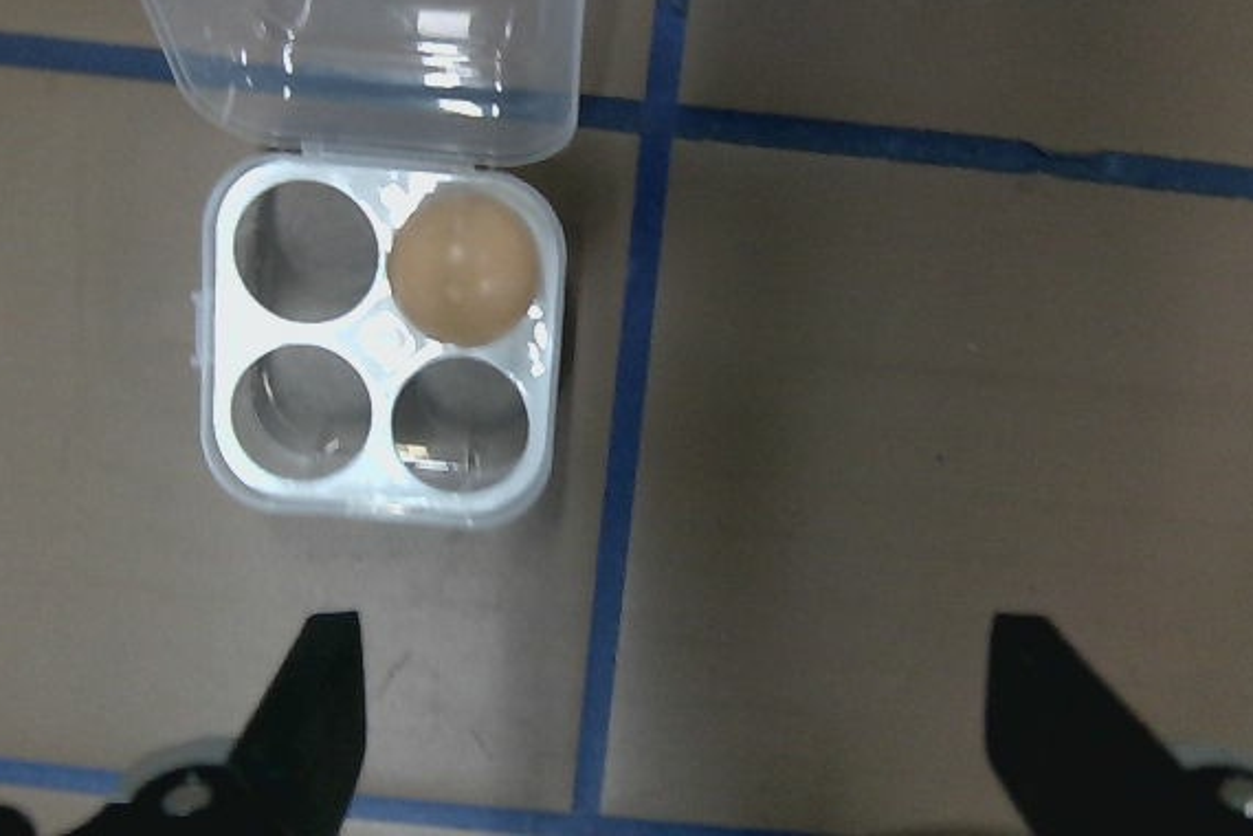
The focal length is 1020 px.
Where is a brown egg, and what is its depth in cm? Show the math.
Position in the image: (462, 265)
Endpoints: (412, 320), (517, 214)
Span in the image = sqrt((517 - 412)^2 + (320 - 214)^2) = 149 px
Physical span ≈ 3.9 cm
Depth = focal length * physical span / span in the image = 1020 * 3.9 / 149 = 26.7 cm
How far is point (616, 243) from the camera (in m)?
0.318
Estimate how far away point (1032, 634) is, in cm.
12.9
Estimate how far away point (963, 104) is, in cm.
31.1
